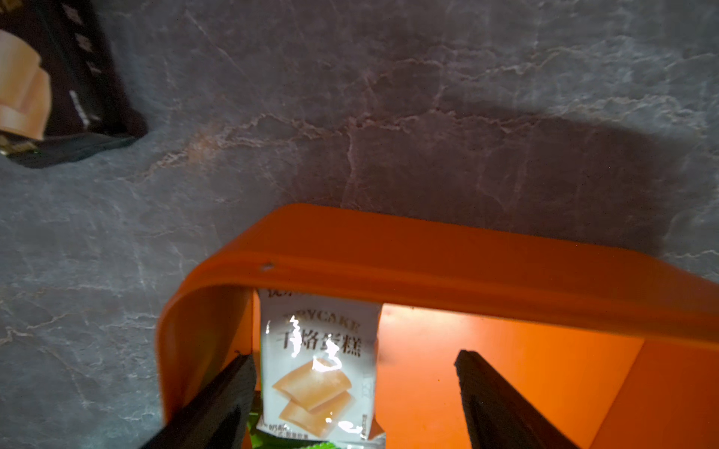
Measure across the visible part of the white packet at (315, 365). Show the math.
True span ≈ 4.1 cm
Opposite edges: (261, 362), (375, 370)
Apparent span = √((375 − 261)² + (370 − 362)²) = 114 px
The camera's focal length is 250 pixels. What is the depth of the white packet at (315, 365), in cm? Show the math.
Distance = focal length × true span / apparent span = 250 × 4.1 / 114 = 9.0 cm
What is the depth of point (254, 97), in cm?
9.9
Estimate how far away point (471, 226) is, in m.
0.109
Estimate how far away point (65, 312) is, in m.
0.131
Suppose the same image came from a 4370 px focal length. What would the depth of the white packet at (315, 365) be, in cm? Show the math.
Distance = focal length × true span / apparent span = 4370 × 4.1 / 114 = 157.2 cm
